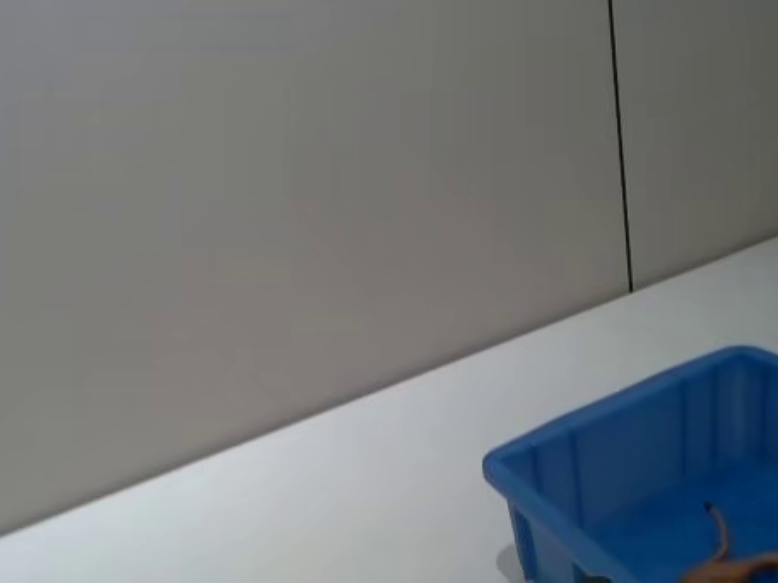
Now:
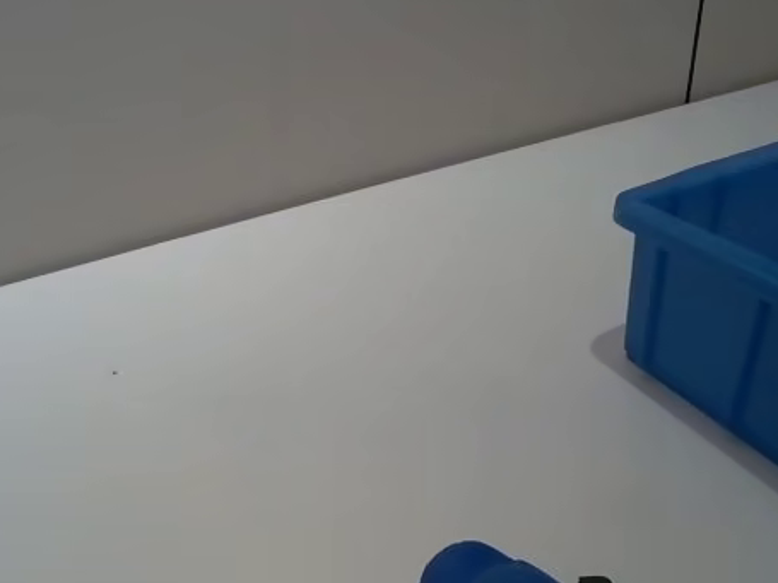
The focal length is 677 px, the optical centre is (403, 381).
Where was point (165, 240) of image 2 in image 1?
[182, 464]
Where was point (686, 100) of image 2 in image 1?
[629, 288]
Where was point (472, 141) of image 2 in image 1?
[436, 350]
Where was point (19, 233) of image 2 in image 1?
[68, 475]
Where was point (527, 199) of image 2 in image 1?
[473, 408]
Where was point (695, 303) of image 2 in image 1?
[542, 544]
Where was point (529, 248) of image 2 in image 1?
[465, 462]
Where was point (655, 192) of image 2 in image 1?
[513, 450]
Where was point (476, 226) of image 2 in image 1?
[427, 440]
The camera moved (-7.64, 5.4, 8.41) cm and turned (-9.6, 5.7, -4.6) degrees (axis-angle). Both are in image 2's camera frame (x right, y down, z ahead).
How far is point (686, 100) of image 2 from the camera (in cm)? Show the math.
In image 1: (629, 288)
Lens distortion: small
With the camera's turn undone = (629, 288) rotated by (9.6, -5.7, 4.6) degrees = (574, 189)
Parallax in x = 574 - 686 = -112 px
Pixels from centre = 574 - 403 = 171 px
Depth = (focal length * move right - pixels from centre * move ahead) / parallax = (677 * (-7.64) - 171 * 8.41) / (-112) = (-5172.28 - 1438.11) / (-112) = -6610.39 / (-112) = 59.0 cm
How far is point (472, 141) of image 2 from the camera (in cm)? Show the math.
In image 1: (436, 350)
Lens distortion: small
With the camera's turn undone = (436, 350) rotated by (9.6, -5.7, 4.6) degrees = (376, 234)
Parallax in x = 376 - 472 = -96 px
Pixels from centre = 376 - 403 = -27 px
Depth = (focal length * move right - pixels from centre * move ahead) / parallax = (677 * (-7.64) - (-27) * 8.41) / (-96) = (-5172.28 - (-227.07)) / (-96) = -4945.21 / (-96) = 51.5 cm
